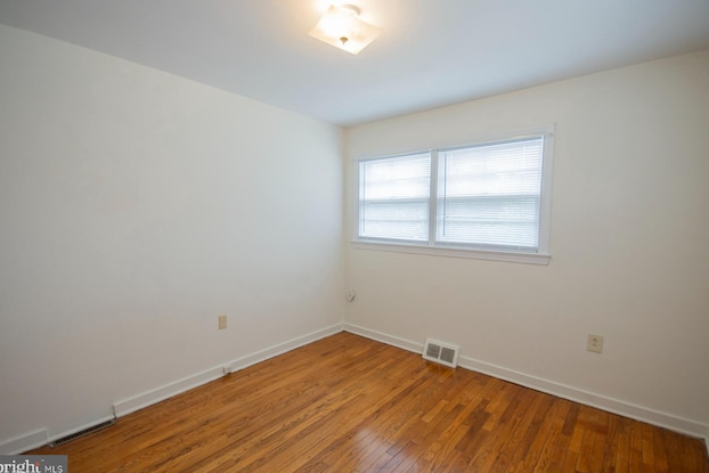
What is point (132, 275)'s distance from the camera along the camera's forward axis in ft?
7.22

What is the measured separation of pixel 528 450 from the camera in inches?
73.6

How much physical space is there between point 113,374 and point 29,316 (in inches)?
23.5

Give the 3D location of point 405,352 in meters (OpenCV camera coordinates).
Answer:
(0.49, 1.13, 3.21)

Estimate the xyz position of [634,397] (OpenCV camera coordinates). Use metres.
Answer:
(1.84, 1.06, 2.18)

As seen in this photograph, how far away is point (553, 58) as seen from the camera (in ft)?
6.65

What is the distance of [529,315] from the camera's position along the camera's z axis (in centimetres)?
256

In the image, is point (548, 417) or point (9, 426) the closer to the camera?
point (9, 426)

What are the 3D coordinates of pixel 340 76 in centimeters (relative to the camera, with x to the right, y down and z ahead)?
(-10, -111, 231)

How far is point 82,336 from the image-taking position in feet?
6.60

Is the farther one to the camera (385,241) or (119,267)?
(385,241)

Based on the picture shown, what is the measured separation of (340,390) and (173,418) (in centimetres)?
113

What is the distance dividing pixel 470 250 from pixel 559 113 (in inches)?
47.0

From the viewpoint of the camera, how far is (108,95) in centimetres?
205

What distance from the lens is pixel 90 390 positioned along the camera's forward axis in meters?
2.04

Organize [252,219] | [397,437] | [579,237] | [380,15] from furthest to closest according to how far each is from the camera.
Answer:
1. [252,219]
2. [579,237]
3. [397,437]
4. [380,15]

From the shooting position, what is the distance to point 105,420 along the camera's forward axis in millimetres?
2082

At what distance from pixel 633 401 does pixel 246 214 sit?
10.2 ft

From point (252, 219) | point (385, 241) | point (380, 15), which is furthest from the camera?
point (385, 241)

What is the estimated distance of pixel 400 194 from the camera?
11.0 ft

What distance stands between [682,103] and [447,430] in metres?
2.43

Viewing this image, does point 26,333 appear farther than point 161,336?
No

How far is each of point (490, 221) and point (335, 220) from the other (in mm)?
1642
